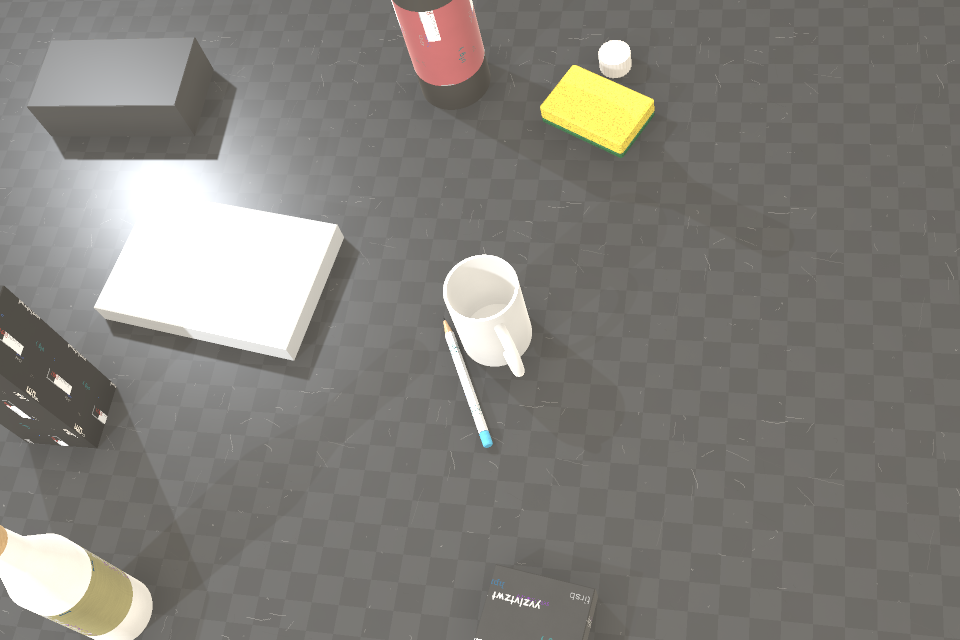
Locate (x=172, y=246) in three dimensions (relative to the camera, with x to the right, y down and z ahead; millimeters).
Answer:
(-313, -75, 1147)

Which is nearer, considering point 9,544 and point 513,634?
point 9,544

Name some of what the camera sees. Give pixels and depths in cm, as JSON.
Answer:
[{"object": "cap", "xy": [614, 58], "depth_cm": 116.7}, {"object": "box", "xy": [122, 87], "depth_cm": 121.9}]

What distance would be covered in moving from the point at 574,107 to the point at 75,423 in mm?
572

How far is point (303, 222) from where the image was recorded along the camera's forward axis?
3.716 feet

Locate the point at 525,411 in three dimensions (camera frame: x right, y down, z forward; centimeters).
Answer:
(4.1, 8.3, 102.6)

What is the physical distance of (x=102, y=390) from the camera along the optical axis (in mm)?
1087

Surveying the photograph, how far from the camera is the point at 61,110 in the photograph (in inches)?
48.39

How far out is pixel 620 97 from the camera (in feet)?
3.736

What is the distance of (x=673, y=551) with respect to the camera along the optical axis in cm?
94.5

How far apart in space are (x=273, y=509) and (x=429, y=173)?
1.242 feet

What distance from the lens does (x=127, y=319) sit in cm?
113.1

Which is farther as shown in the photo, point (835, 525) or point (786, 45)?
point (786, 45)

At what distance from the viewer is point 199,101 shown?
1.251m

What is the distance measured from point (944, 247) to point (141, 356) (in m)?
0.774

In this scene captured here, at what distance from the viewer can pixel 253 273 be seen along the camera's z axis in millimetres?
1115

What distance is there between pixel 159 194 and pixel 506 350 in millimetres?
443

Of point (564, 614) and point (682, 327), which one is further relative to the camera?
point (682, 327)
